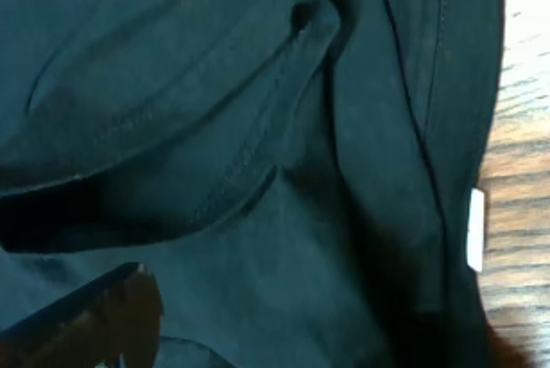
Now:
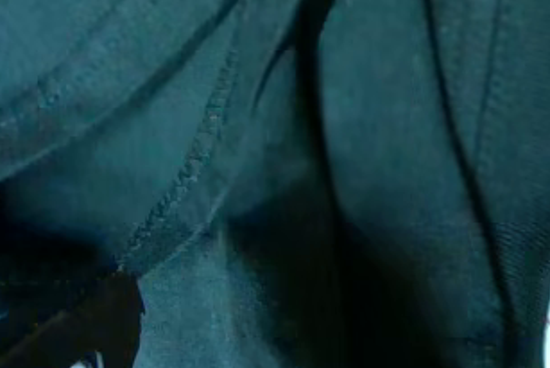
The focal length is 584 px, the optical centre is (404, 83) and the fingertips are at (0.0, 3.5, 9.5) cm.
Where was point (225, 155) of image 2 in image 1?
[270, 142]
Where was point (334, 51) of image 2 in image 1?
[344, 75]
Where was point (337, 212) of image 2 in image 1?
[341, 176]
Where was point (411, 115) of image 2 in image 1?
[389, 110]
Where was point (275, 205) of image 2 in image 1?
[304, 170]
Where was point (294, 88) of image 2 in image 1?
[320, 97]
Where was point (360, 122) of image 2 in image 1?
[357, 119]
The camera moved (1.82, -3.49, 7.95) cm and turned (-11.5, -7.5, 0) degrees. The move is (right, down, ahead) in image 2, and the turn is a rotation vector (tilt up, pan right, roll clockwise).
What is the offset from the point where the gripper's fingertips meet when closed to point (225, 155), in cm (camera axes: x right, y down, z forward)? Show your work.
In image 1: (270, 142)
Lens distortion: small
Without the rotation = (270, 142) rotated by (11.5, 7.5, 0) degrees = (349, 24)
Disparity in y = 24 - 155 = -131 px
Pixels from centre = 24 - 83 = -59 px
Depth = (focal length × move down - pixels from centre × move ahead) / disparity = (584 × (-3.49) - (-59) × 7.95) / (-131) = (-2038.16 - (-469.05)) / (-131) = -1569.11 / (-131) = 12.0 cm
Right of the camera = (x - centre x) × depth / focal length = (225 - 404) × 12.0 / 584 = -3.7 cm
Down from the camera = (y - centre y) × depth / focal length = (155 - 83) × 12.0 / 584 = 1.5 cm
From the fingertips = (right, down, depth) - fingertips = (-3.7, 1.5, 12.0) - (0.0, 3.5, 9.5) = (-3.7, -2.0, 2.5) cm
Between the fingers? no
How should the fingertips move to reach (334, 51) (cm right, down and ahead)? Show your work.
In image 1: (344, 75)
Lens distortion: small
Without the rotation = (344, 75) rotated by (11.5, 7.5, 0) degrees = (420, -44)
Disparity in y = -44 - 51 = -95 px
Pixels from centre = -44 - 83 = -127 px
Depth = (focal length × move down - pixels from centre × move ahead) / disparity = (584 × (-3.49) - (-127) × 7.95) / (-95) = (-2038.16 - (-1009.65)) / (-95) = -1028.51 / (-95) = 10.8 cm
Right of the camera = (x - centre x) × depth / focal length = (334 - 404) × 10.8 / 584 = -1.3 cm
Down from the camera = (y - centre y) × depth / focal length = (51 - 83) × 10.8 / 584 = -0.6 cm
From the fingertips = (right, down, depth) - fingertips = (-1.3, -0.6, 10.8) - (0.0, 3.5, 9.5) = (-1.3, -4.1, 1.3) cm
Between the fingers? no
